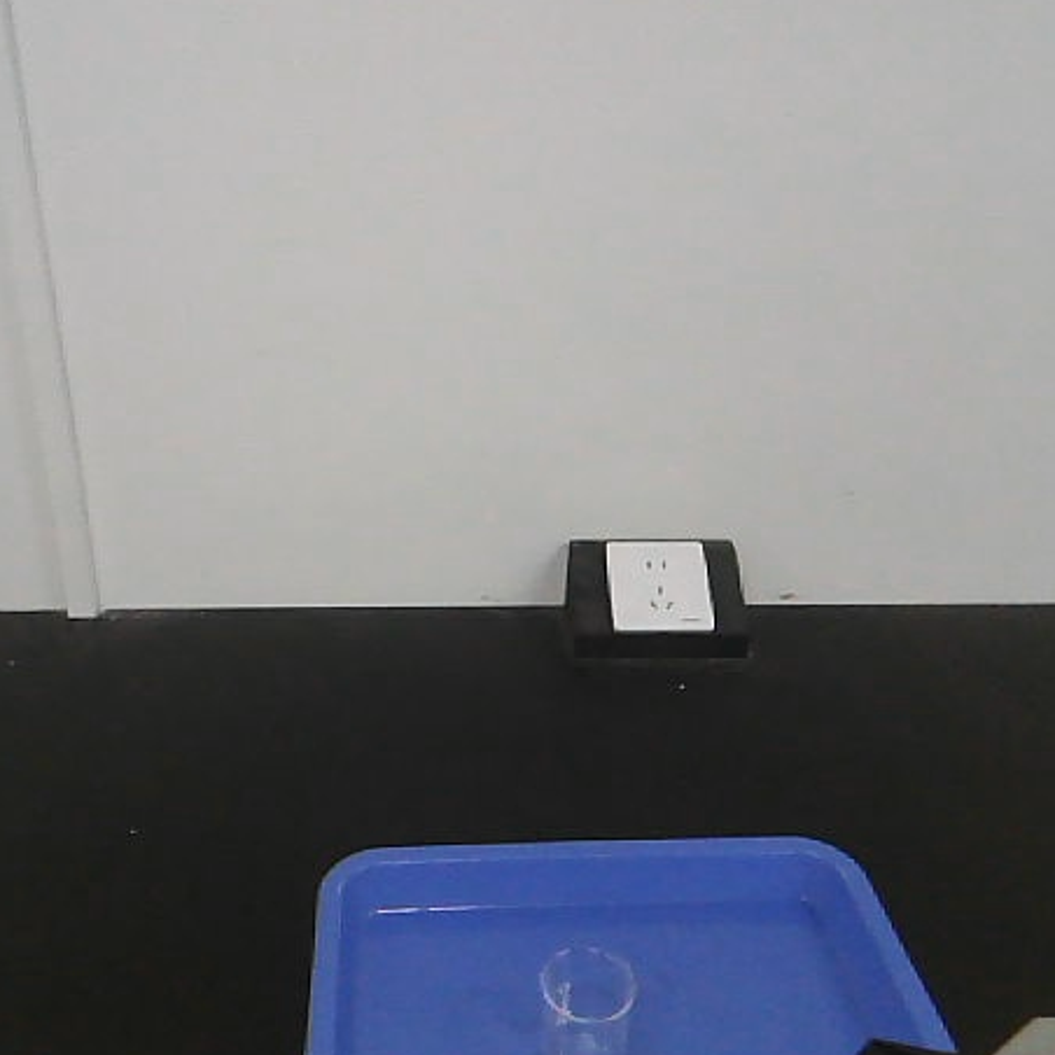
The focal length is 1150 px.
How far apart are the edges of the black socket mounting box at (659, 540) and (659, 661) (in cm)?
11.0
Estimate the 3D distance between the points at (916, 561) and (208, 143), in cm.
71.3
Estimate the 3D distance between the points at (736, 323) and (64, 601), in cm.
63.9
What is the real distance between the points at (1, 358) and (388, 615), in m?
0.396
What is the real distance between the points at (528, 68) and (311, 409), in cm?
32.1
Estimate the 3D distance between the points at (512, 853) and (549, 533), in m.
0.369
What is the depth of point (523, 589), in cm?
104.7
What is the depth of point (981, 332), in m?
0.958
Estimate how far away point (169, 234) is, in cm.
90.8
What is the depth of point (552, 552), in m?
1.033
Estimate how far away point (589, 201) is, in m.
0.900
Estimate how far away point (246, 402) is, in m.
0.964
